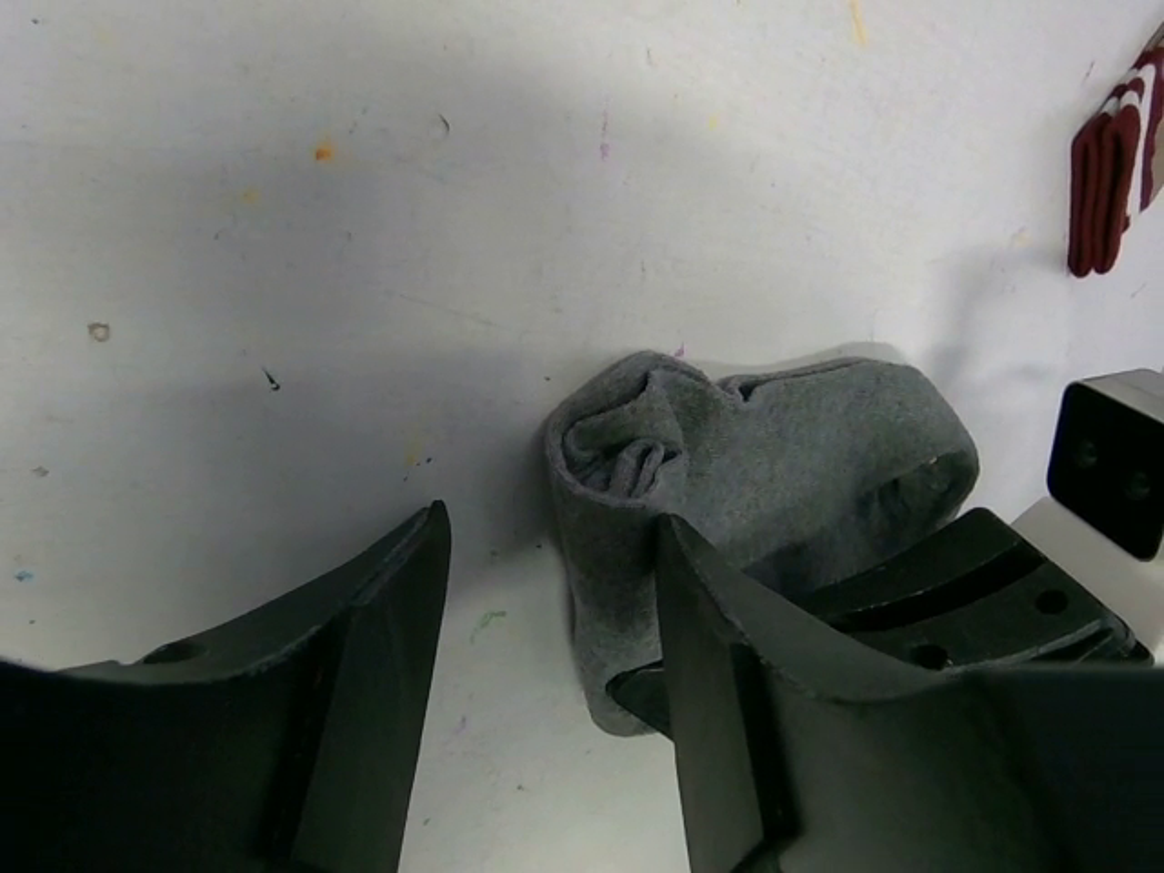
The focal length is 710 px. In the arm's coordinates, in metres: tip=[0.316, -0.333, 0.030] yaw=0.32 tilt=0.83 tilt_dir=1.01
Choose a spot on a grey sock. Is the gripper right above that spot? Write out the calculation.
Grey sock: pixel (819, 468)
Going straight down, the gripper lands at: (502, 495)
Offset right in the picture ≈ 0.107 m
Offset up in the picture ≈ -0.018 m, after correcting for the viewing angle (in raw pixels, the point is above the landing spot)
Picture right, in the arm's axes = (cos(yaw), sin(yaw)) = (cos(0.32), sin(0.32)) = (0.949, 0.315)
Picture up, in the arm's axes = (-sin(yaw), cos(yaw)) = (-0.315, 0.949)
Move = offset right * picture right + offset up * picture up = 0.107 * (0.949, 0.315) + (-0.018) * (-0.315, 0.949) = (0.107, 0.017) m
Target = tip + move = (0.316, -0.333) + (0.107, 0.017) = (0.423, -0.316) m
Distance to move = sqrt(0.107^2 + 0.017^2) = 0.108 m
Lined up (within 0.02 m)? 0.108 >= 0.02, so no
